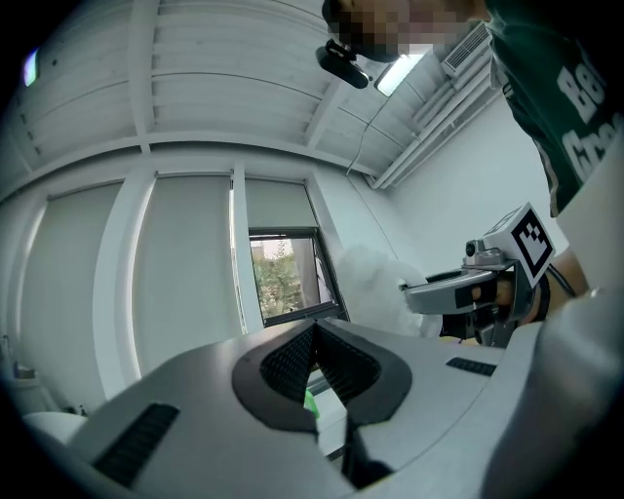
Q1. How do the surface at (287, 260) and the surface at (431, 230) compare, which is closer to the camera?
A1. the surface at (287, 260)

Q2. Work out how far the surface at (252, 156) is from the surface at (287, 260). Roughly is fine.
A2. 1.0 m

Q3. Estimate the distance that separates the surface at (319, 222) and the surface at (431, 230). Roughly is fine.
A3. 1.5 m

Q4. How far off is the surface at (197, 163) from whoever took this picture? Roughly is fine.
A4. 1.0 m

